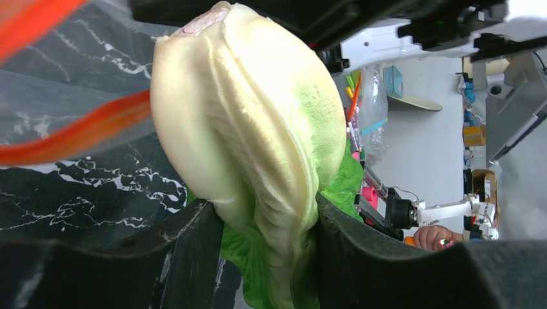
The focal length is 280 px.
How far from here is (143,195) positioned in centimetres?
32.7

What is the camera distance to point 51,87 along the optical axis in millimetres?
261

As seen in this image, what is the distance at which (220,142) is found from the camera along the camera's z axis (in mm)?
98

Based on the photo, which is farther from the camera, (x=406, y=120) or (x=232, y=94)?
(x=406, y=120)

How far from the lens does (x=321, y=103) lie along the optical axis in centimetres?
10.1

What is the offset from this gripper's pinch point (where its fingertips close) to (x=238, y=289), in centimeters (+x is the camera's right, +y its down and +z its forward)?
(-4.6, 19.0, 28.9)

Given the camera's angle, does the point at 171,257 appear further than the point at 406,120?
No

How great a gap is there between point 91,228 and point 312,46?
10.90 inches

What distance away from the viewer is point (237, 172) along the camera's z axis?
104 millimetres

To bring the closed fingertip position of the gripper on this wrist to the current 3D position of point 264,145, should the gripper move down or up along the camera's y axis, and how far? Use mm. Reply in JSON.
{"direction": "up", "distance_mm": 22}

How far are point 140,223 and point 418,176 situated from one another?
2295mm

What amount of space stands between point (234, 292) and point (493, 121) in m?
0.809

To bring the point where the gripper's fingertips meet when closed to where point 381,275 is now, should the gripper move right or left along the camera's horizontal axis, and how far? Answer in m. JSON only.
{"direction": "right", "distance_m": 0.023}

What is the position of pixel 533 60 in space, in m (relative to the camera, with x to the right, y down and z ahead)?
(0.652, -0.239, 0.678)

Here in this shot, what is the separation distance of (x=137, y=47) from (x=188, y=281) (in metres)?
0.320

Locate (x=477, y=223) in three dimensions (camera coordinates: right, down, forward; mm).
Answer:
(718, 229, 946)

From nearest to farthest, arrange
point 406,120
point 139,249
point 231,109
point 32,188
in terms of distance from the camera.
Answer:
point 139,249 → point 231,109 → point 32,188 → point 406,120

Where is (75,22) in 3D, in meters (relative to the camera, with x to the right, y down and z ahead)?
(-0.195, -0.136, 0.278)

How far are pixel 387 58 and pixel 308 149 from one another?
0.386 metres

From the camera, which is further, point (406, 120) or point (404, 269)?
point (406, 120)

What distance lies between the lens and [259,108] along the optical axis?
0.290 ft

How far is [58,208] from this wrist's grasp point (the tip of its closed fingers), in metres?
0.229

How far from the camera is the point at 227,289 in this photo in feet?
1.381

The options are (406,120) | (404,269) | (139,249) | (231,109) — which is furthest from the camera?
(406,120)

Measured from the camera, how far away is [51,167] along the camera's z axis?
25.8 centimetres

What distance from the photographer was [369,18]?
0.136 meters

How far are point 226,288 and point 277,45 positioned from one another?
0.408 metres
